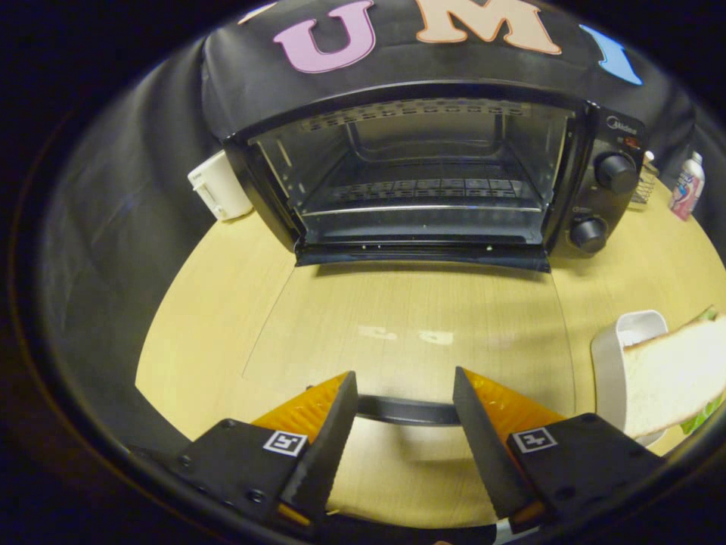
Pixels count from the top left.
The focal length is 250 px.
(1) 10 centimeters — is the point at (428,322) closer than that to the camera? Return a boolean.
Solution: False
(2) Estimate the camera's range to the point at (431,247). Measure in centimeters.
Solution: 23.0 centimeters.
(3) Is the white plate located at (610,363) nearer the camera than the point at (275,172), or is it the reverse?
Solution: The white plate located at (610,363).
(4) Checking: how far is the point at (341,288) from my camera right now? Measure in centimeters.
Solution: 26.0 centimeters.
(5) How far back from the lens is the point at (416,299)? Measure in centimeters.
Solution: 22.6 centimeters.
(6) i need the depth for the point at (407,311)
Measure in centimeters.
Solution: 22.1 centimeters.
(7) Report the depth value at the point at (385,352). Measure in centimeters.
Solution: 20.2 centimeters.
